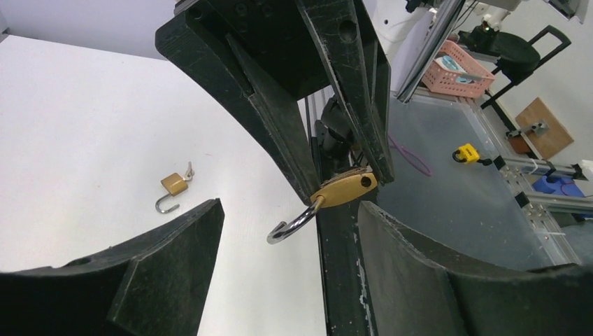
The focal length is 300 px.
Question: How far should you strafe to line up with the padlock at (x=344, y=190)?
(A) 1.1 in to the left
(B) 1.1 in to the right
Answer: B

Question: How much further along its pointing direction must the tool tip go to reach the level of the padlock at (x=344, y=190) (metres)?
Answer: 0.014 m

